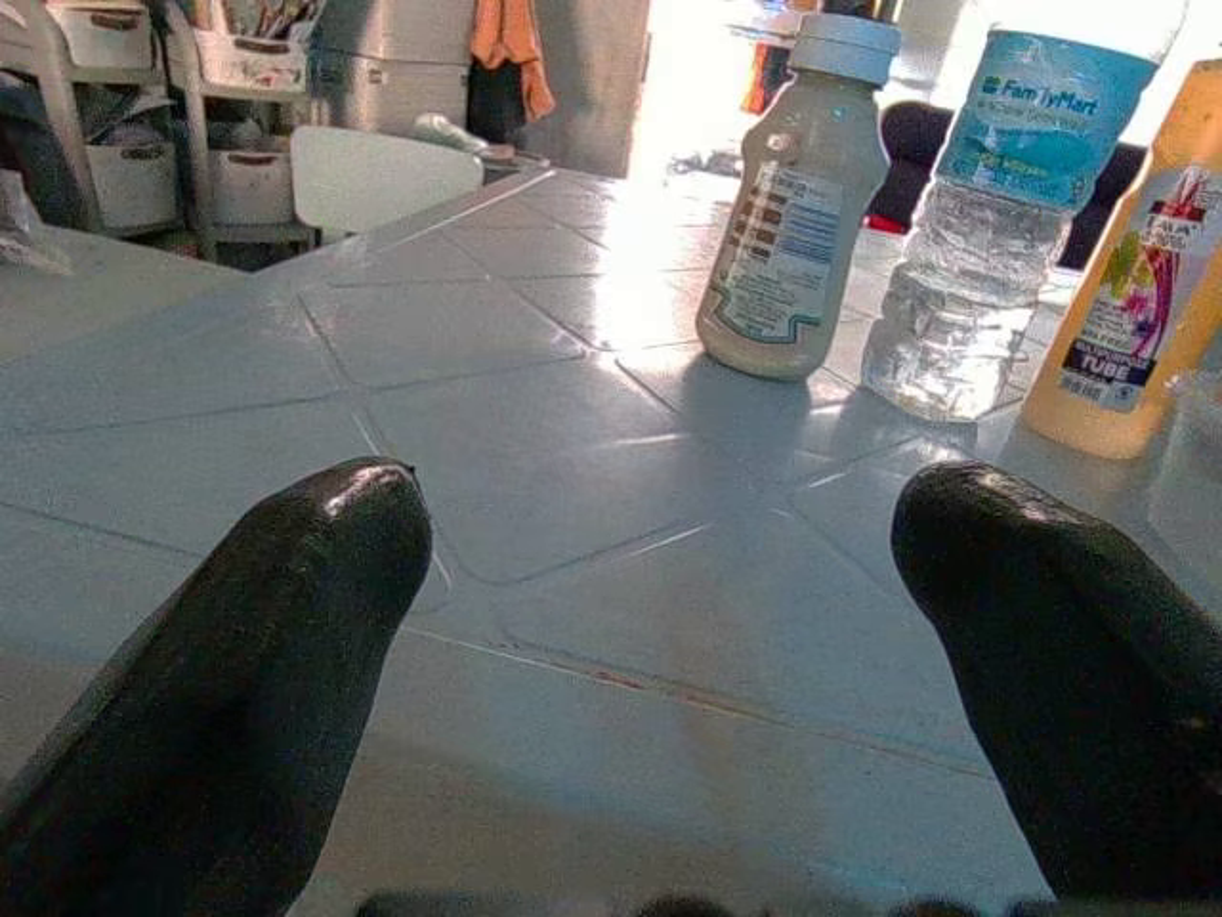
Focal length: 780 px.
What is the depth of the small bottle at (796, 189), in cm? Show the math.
Real size ≈ 5.1 cm
Edges: (742, 172), (866, 212)
Size in the image = √((866 - 742)² + (212 - 172)²) = 130 px
Depth = focal length × real size / size in the image = 780 × 5.1 / 130 = 30.6 cm
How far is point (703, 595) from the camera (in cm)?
19.0
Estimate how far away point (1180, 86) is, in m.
0.29
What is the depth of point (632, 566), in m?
0.20
